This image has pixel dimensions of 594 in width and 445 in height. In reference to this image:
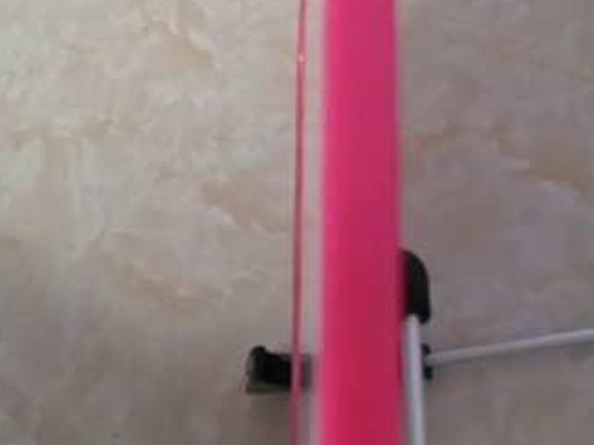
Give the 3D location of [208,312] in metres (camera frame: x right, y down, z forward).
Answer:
(-0.038, 0.038, 0.399)

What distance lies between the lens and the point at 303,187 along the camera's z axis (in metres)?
0.396

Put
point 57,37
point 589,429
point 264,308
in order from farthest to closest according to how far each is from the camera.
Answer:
point 57,37, point 264,308, point 589,429

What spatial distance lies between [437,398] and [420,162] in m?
0.096

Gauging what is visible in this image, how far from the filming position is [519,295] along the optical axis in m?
0.338

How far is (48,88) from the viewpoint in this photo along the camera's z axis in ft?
1.608

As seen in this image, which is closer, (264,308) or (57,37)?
(264,308)

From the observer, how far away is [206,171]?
16.66 inches

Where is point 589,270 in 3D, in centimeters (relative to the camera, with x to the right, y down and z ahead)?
(10.6, 1.7, 32.9)

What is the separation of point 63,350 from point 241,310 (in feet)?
0.318

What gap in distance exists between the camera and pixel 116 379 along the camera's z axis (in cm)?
41.1

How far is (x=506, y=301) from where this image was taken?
0.340 metres

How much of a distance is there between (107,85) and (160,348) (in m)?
0.146

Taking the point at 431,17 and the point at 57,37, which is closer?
the point at 431,17

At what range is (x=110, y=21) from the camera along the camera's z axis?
48.4 centimetres

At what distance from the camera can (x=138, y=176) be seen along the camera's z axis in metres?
0.441

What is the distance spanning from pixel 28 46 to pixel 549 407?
346 millimetres

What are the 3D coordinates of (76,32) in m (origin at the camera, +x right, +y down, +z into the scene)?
(-0.119, -0.103, 0.494)

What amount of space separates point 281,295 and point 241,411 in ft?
0.165

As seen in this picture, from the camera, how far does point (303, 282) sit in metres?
0.381

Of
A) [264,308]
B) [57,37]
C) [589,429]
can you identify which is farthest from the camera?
[57,37]

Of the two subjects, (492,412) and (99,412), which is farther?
(99,412)

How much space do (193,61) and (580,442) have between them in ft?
0.833
